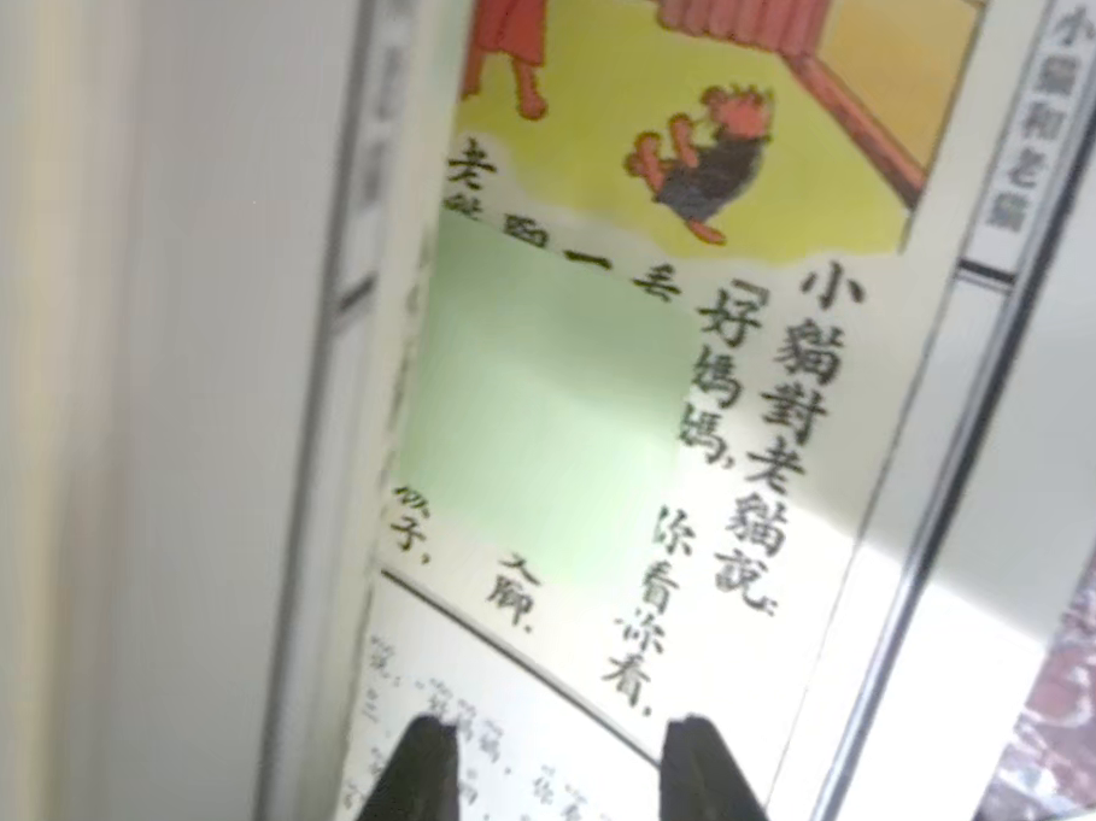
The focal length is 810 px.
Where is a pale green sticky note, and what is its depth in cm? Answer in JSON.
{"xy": [554, 374], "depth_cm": 14.0}
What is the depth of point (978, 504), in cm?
11.2
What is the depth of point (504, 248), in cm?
14.3
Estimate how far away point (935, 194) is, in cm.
10.8
